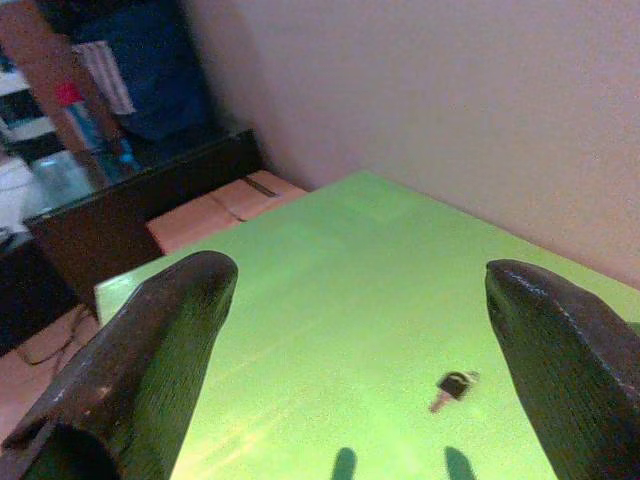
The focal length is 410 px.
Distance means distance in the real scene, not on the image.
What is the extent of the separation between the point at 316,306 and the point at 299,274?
0.062 meters

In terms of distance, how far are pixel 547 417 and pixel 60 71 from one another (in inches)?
48.82

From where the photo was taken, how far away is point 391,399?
0.332m

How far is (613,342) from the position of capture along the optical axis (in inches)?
2.56

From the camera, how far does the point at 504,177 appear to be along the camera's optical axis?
453mm

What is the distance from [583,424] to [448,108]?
1.497 ft

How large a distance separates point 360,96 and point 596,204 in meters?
0.348

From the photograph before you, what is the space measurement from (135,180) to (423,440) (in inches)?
31.41

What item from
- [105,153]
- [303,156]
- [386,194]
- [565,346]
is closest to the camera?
[565,346]

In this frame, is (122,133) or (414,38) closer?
(414,38)

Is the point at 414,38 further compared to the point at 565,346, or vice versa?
the point at 414,38

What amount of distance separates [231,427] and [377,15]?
480mm

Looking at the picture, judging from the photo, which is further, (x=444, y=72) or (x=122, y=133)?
(x=122, y=133)

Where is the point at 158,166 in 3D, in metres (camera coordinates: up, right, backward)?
(0.166, -0.370, -0.897)

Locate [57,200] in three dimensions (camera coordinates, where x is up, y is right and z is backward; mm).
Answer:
(87, -568, -854)

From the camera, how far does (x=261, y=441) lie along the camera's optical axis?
1.052ft

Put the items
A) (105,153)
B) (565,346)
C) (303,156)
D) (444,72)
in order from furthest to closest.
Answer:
(105,153)
(303,156)
(444,72)
(565,346)

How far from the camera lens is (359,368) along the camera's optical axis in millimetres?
362

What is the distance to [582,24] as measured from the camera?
0.321 metres

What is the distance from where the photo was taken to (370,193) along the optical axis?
2.012ft

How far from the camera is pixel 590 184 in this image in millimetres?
375

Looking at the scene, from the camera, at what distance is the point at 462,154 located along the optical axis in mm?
488

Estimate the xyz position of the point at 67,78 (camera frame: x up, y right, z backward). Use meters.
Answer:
(0.408, -0.647, -1.008)
